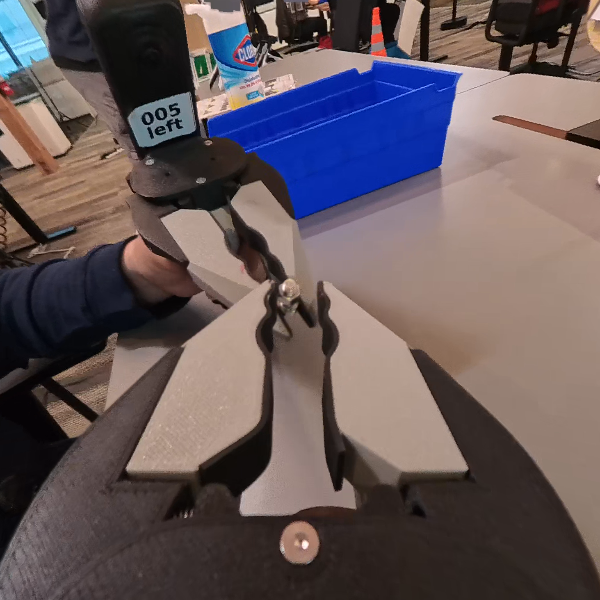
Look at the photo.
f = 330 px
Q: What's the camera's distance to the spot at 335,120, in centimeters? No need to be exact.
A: 36 cm
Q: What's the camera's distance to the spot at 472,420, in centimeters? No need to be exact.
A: 7 cm
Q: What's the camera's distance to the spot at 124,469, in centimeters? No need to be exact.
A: 6 cm
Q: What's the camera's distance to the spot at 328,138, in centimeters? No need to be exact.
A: 37 cm
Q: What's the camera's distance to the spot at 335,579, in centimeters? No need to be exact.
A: 4 cm
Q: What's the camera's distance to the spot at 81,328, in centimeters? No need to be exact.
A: 32 cm
